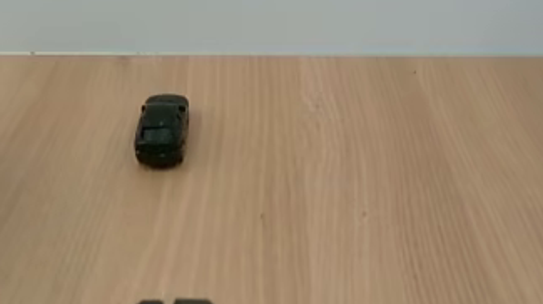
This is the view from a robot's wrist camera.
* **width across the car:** 2.9 cm
